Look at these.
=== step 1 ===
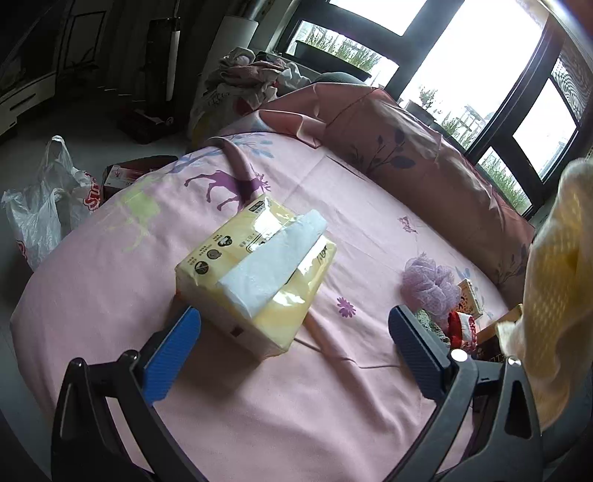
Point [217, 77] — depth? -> roughly 45.0 cm
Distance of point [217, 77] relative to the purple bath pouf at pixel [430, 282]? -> roughly 65.0 cm
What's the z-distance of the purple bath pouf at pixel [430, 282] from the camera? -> roughly 27.9 cm
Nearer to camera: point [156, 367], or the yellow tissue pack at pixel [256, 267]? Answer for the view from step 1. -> point [156, 367]
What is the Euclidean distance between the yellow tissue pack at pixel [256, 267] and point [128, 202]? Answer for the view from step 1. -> roughly 17.1 cm
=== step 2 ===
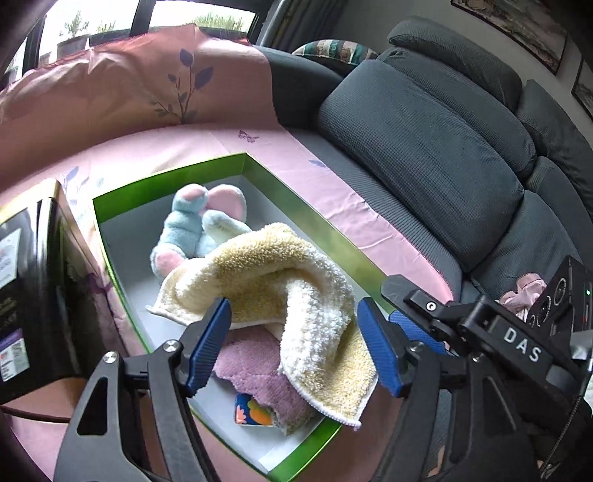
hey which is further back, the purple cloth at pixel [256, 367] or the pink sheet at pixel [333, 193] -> the pink sheet
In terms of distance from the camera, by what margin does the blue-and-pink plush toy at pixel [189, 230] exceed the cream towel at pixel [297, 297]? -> roughly 3.6 cm
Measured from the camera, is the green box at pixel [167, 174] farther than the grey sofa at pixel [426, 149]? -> nope
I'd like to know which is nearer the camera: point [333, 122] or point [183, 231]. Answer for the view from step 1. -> point [183, 231]
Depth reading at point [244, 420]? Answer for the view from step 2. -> roughly 12.4 cm
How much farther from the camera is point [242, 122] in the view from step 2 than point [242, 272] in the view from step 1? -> 36.4 cm
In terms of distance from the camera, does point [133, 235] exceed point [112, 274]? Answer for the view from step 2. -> yep
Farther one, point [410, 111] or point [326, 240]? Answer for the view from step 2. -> point [410, 111]
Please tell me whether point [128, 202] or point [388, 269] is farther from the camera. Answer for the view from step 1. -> point [388, 269]
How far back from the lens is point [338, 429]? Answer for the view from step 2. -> roughly 10.4 cm
